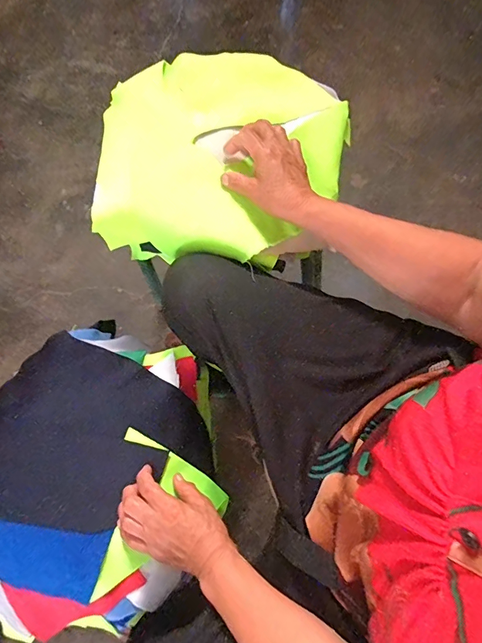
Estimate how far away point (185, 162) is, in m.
0.52
